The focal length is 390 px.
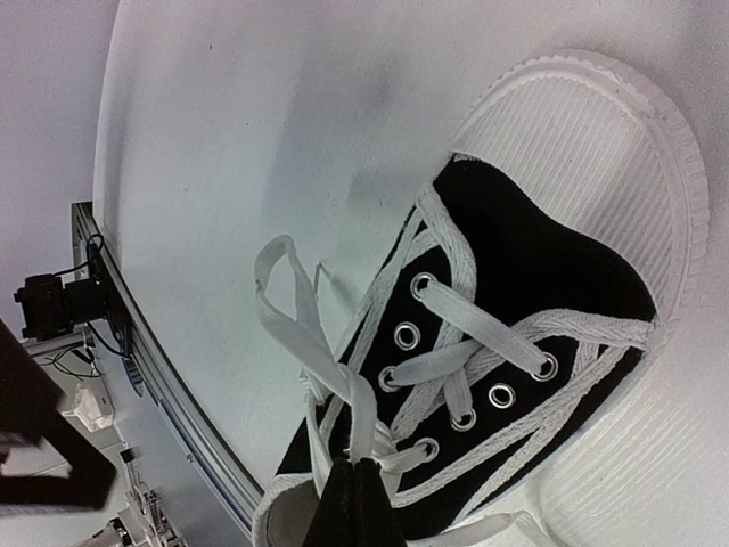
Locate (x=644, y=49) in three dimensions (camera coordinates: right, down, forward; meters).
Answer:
(0.096, -0.075, 0.092)

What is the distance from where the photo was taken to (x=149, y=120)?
1.116 ft

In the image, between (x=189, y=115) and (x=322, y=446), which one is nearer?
(x=322, y=446)

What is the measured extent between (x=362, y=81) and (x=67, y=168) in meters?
0.58

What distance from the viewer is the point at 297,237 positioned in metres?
0.22

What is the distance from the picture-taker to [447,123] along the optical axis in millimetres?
148

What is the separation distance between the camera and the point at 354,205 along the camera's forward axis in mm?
189

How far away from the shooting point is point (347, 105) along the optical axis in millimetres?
179

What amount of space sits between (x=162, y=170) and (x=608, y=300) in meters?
0.36

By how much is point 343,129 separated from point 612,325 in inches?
5.84

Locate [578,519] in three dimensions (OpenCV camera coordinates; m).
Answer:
(0.102, 0.112, 0.136)

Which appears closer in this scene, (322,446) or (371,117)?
(322,446)

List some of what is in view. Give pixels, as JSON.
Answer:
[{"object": "white lace", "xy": [342, 376]}]

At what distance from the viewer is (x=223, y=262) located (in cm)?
28.1

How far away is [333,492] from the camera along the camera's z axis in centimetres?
7.6

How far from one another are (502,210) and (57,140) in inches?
25.43

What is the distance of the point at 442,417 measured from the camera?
4.49 inches

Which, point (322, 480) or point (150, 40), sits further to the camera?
point (150, 40)
